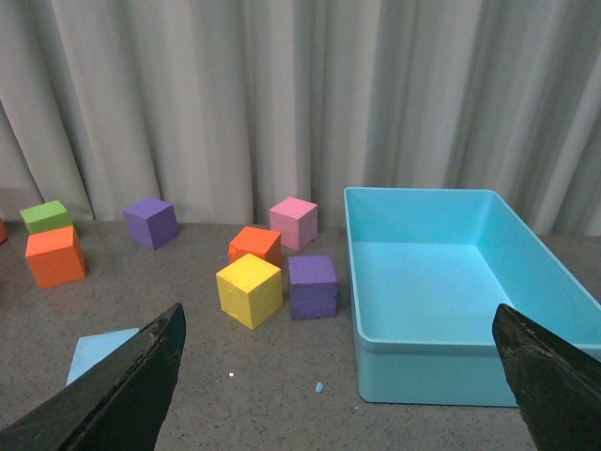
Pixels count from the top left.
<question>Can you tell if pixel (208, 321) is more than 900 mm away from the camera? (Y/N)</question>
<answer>N</answer>
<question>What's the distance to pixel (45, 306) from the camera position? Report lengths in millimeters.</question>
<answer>518 mm</answer>
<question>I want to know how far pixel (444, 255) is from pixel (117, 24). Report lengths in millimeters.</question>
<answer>617 mm</answer>
